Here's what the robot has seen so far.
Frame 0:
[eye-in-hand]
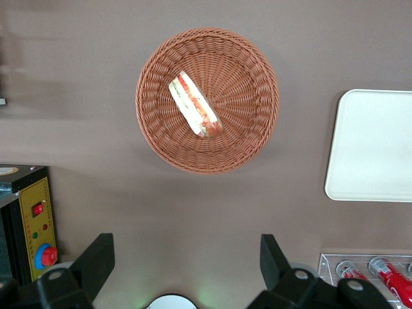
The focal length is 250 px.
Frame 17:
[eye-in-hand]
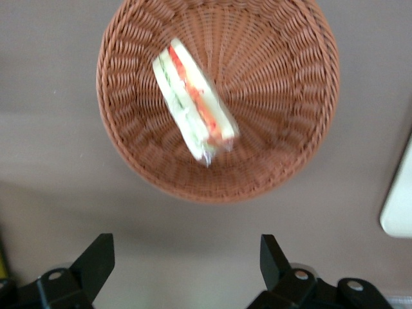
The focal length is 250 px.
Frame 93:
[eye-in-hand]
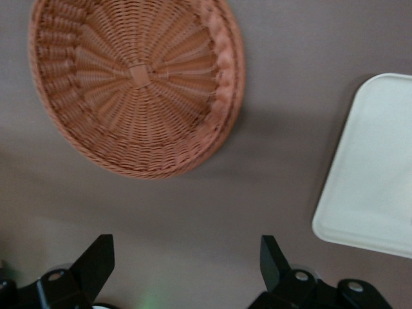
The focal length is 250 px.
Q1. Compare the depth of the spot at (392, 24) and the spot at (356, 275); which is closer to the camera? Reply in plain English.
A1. Between the spot at (392, 24) and the spot at (356, 275), the lens is nearest to the spot at (392, 24).

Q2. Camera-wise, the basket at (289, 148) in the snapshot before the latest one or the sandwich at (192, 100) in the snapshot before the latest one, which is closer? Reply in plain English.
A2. Between the basket at (289, 148) in the snapshot before the latest one and the sandwich at (192, 100) in the snapshot before the latest one, the lens is nearest to the sandwich.

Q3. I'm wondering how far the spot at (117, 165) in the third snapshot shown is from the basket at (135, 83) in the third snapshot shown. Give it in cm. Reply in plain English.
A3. The actual distance between the basket at (135, 83) in the third snapshot shown and the spot at (117, 165) in the third snapshot shown is close to 12.5 centimeters.

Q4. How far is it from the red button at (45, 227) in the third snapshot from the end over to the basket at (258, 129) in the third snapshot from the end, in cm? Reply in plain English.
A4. The distance from the red button at (45, 227) in the third snapshot from the end to the basket at (258, 129) in the third snapshot from the end is 54.4 centimeters.

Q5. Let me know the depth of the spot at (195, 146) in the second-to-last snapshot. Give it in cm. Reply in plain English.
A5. The depth of the spot at (195, 146) in the second-to-last snapshot is 25.2 centimeters.

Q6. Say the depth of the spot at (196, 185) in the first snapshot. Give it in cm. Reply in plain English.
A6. The distance between the lens and the spot at (196, 185) in the first snapshot is 61.2 centimeters.

